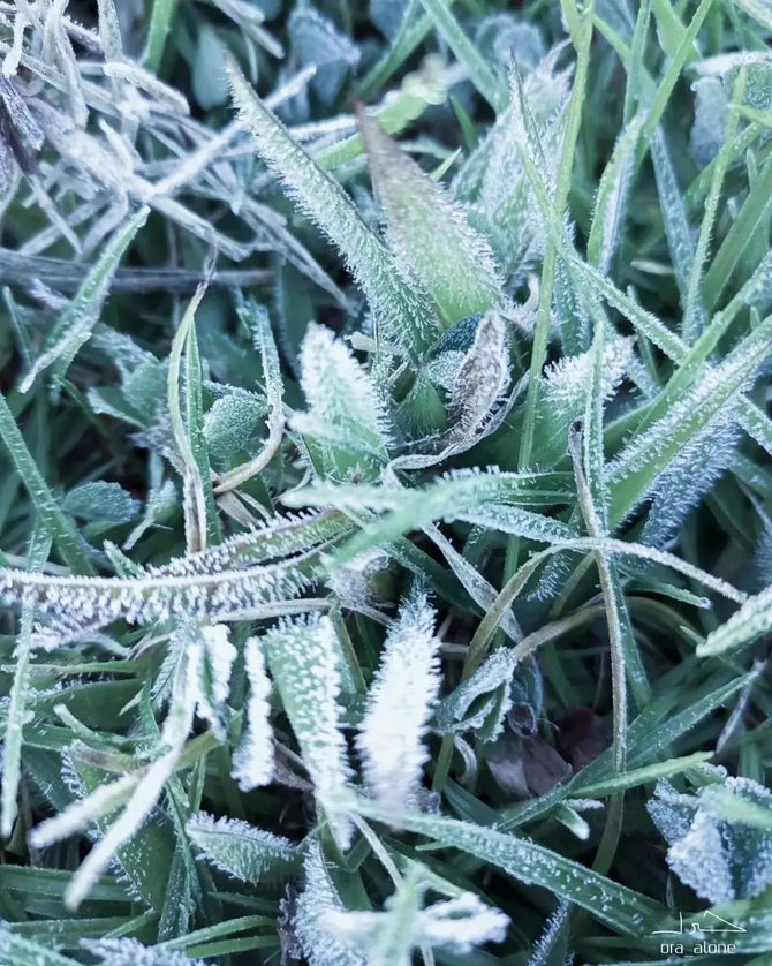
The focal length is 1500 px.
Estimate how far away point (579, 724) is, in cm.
19.6
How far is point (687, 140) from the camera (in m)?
0.221
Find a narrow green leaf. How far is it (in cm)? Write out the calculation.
Pixel: (535, 868)
Edges: (357, 799), (659, 919)
Apparent size = √((659 − 357)² + (919 − 799)²) = 325 px
Real size ≈ 3.6 cm
Distance = focal length × real size / apparent size = 1500 × 3.6 / 325 = 16.6 cm
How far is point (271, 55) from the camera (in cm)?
23.8
